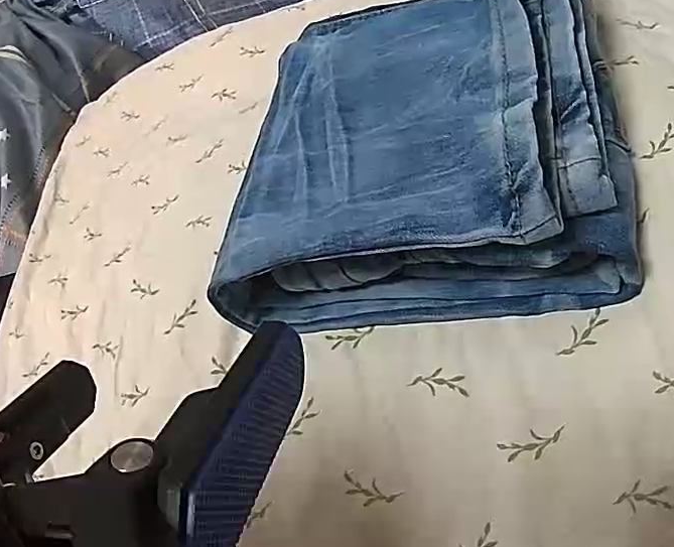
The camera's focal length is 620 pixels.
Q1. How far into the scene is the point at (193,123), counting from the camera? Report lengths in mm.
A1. 497

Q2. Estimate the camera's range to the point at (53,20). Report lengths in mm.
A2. 672

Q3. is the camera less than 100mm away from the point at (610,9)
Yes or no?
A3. no

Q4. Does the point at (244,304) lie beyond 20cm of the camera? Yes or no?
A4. yes

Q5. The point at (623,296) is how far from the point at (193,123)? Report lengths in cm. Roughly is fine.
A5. 37

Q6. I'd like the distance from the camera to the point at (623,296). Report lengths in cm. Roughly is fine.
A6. 24

